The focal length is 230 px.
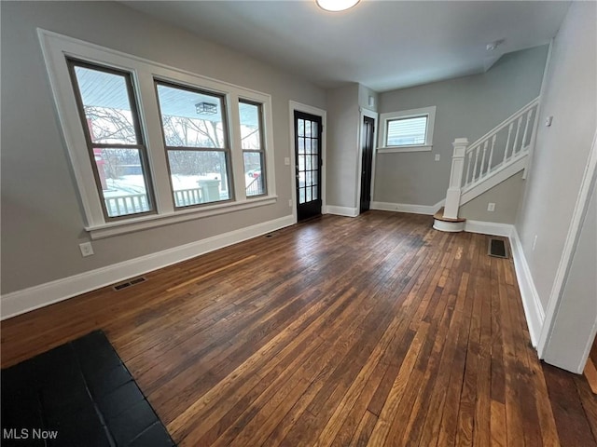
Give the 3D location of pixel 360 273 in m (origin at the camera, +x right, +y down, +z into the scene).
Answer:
(0.68, 0.55, 2.55)

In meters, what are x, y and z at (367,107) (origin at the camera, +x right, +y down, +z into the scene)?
(1.46, -2.44, 4.91)

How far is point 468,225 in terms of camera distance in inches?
153

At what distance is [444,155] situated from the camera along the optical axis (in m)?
4.76

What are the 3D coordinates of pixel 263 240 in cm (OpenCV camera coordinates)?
(-55, 27, 369)

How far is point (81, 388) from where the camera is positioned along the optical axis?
1.30 metres

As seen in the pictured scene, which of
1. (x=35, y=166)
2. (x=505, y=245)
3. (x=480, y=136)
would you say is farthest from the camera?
(x=480, y=136)

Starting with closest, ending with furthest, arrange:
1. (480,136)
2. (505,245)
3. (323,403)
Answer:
(323,403) → (505,245) → (480,136)

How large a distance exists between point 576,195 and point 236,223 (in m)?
3.40

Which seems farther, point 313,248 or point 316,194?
point 316,194

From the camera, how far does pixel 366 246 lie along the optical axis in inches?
131

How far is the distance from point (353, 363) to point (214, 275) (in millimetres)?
1741

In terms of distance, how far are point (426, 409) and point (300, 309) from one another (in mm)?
1026

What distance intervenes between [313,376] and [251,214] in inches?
109

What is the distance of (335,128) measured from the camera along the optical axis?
16.2 feet

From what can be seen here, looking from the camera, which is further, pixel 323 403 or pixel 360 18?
pixel 360 18

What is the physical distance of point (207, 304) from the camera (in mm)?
2057

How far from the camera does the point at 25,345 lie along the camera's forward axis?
1616 mm

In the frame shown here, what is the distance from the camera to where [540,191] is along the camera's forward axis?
228cm

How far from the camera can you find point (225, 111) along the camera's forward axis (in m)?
3.20

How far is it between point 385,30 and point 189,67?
2325mm

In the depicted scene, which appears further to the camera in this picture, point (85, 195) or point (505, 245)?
point (505, 245)

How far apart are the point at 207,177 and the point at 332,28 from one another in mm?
2339
